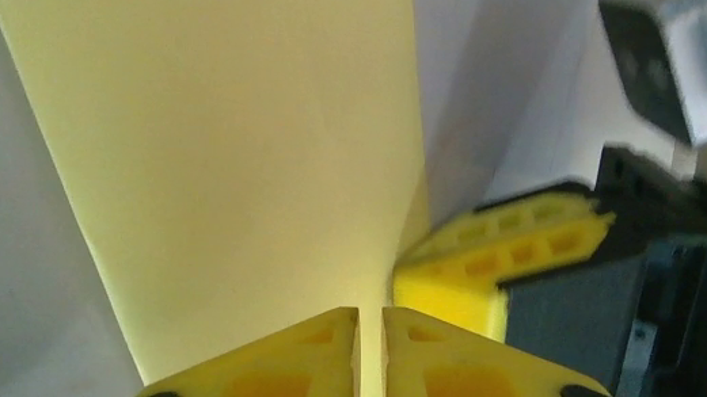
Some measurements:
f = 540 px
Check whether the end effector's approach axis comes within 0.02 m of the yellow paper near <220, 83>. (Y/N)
N
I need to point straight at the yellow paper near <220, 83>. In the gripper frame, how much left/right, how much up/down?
Go 2.9 cm to the left and 3.6 cm up.
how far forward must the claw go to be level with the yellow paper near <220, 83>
2.9 cm from the fingertips.
